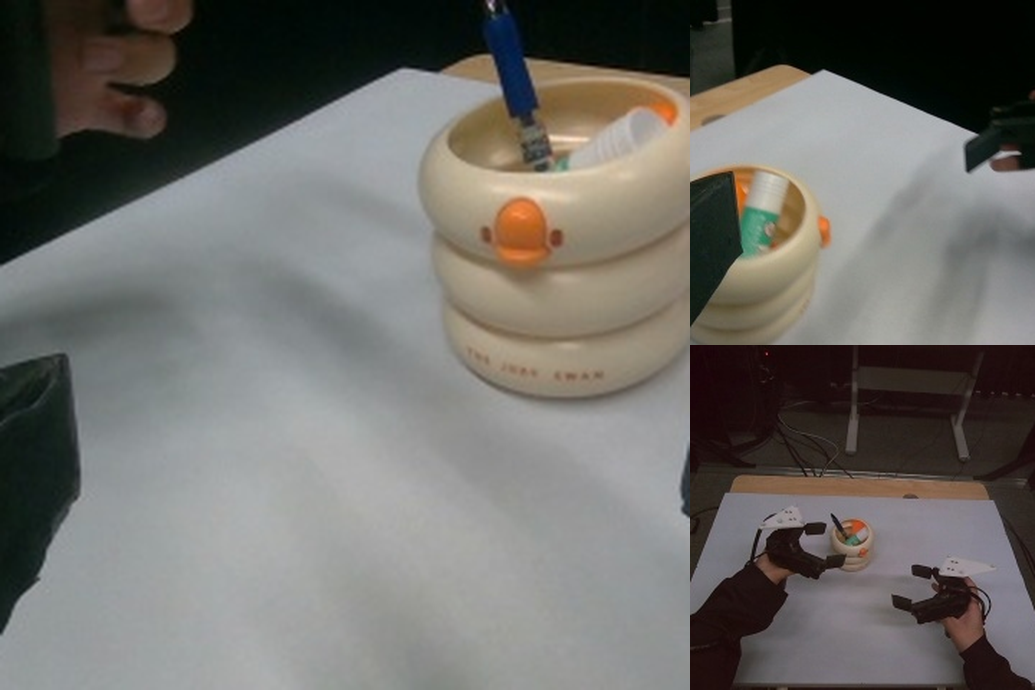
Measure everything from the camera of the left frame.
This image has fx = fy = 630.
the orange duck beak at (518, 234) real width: 2 cm
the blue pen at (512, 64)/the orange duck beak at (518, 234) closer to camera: the orange duck beak
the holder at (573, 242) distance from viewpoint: 20 cm
